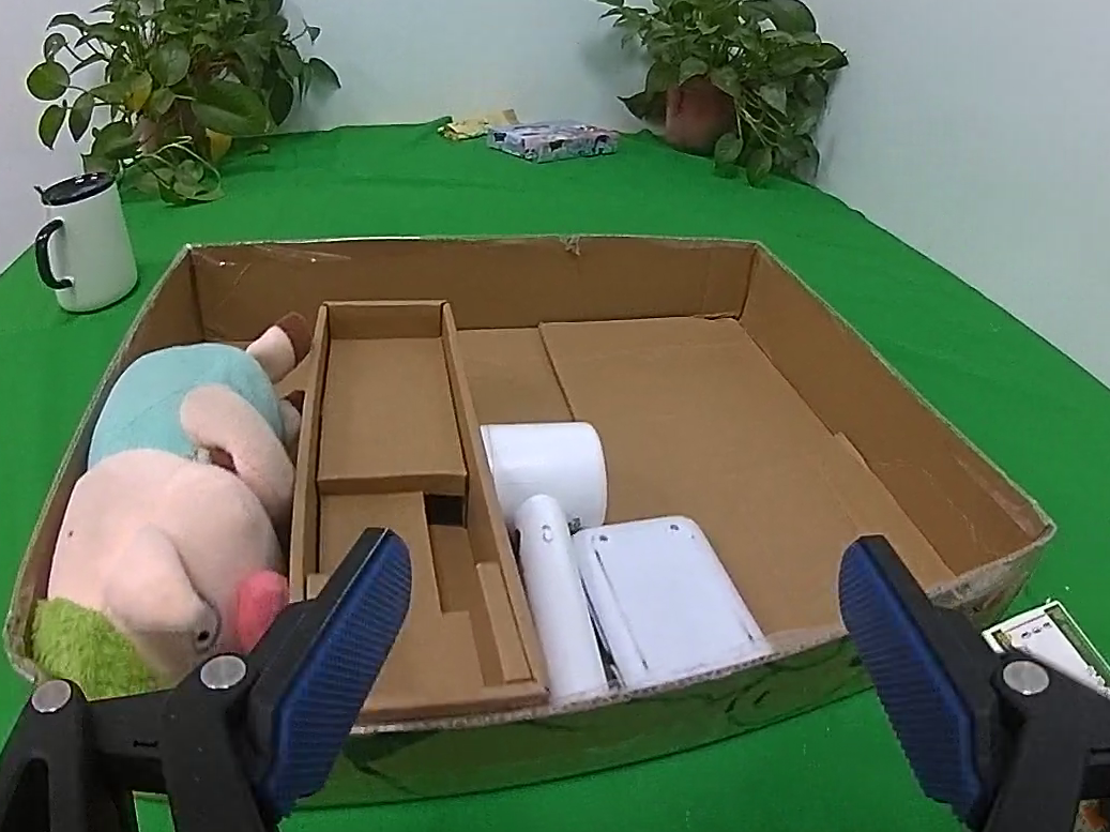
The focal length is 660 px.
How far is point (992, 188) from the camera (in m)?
0.745
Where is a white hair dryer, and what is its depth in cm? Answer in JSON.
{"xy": [549, 484], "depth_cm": 29.2}
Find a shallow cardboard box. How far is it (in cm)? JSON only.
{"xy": [939, 463], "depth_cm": 34.5}
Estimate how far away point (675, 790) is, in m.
0.220
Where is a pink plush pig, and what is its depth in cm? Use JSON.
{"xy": [179, 528], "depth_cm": 17.8}
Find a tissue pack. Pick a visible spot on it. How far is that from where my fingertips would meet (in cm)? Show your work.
Where the fingertips would meet: at (624, 529), depth: about 13.1 cm
Tissue pack: at (555, 138), depth: about 99.4 cm
Forward = object depth - fingertip depth = 99.4 - 13.1 = 86.3 cm
Right of the fingertips: about -11.1 cm
Down from the fingertips: about -38.0 cm
Distance = sqrt(forward^2 + right^2 + down^2) = sqrt(86.3^2 + (-11.1)^2 + (-38.0)^2) = 94.9 cm
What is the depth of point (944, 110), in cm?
80.7
